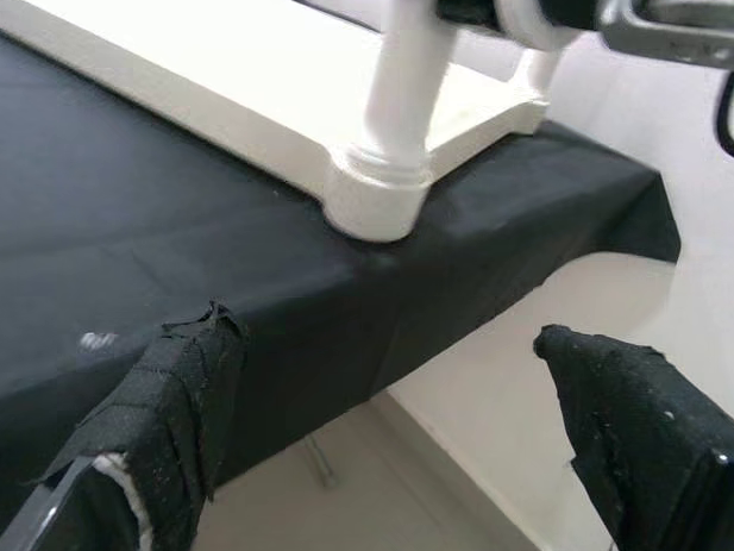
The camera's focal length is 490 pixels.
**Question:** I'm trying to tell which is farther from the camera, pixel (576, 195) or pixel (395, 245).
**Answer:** Between pixel (576, 195) and pixel (395, 245), the object deeper in the scene is pixel (576, 195).

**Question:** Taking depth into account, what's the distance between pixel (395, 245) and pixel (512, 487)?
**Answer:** The distance from pixel (395, 245) to pixel (512, 487) is 72.1 cm.

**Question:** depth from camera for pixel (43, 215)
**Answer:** Along the camera's viewing axis, pixel (43, 215) is 19.6 cm out.

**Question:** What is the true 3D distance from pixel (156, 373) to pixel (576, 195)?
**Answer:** The segment joining pixel (156, 373) and pixel (576, 195) has a length of 39.4 cm.

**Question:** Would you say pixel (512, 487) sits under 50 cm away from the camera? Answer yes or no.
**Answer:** no

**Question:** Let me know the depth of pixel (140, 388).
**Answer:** The distance from the camera to pixel (140, 388) is 6.8 cm.

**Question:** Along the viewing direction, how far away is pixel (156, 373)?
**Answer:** The distance between the lens and pixel (156, 373) is 7.2 cm.

